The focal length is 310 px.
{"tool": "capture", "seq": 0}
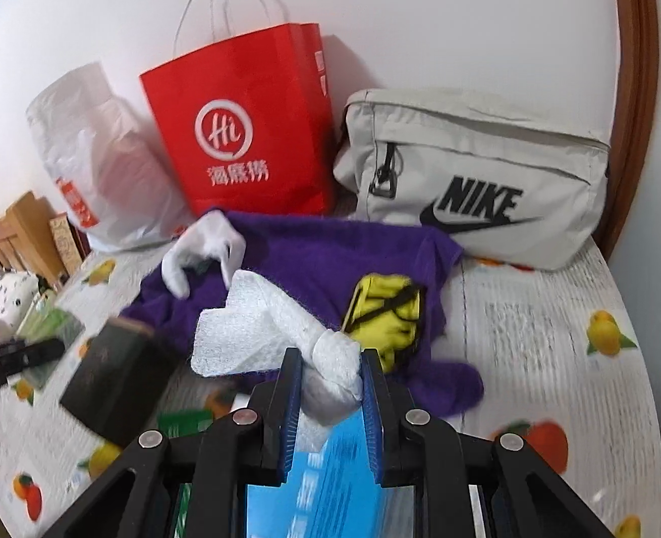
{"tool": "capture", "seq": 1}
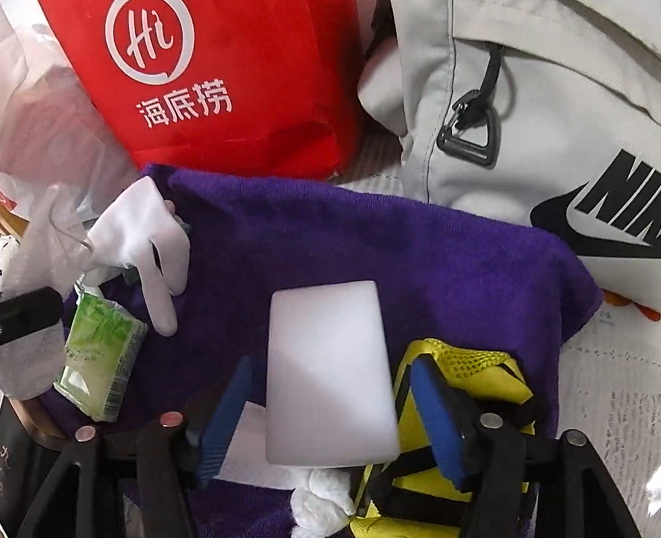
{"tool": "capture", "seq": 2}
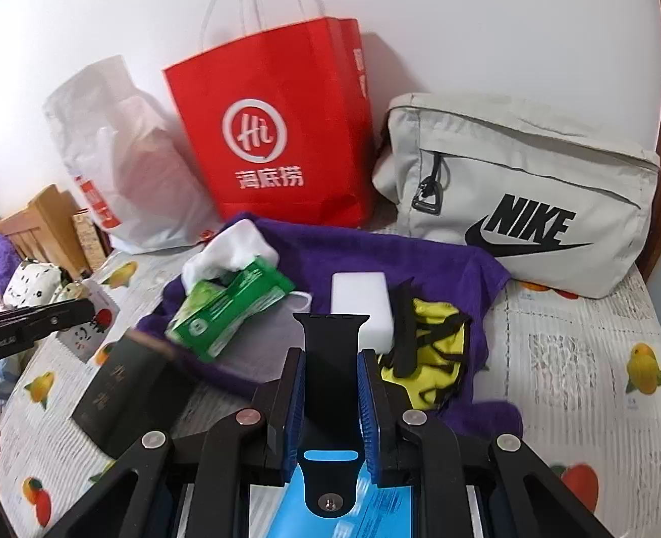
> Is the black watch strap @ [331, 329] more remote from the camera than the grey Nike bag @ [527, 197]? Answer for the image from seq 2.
no
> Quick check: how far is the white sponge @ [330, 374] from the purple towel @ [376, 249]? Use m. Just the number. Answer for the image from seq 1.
0.094
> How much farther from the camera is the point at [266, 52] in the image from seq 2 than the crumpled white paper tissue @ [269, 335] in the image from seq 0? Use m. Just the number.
0.136
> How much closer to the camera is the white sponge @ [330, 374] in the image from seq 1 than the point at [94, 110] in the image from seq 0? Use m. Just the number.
0.182
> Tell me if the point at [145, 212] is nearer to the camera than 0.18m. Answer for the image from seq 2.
no
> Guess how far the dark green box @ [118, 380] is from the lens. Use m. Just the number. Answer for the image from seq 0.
0.217
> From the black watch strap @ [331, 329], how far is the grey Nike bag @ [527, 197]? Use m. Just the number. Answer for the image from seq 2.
0.246
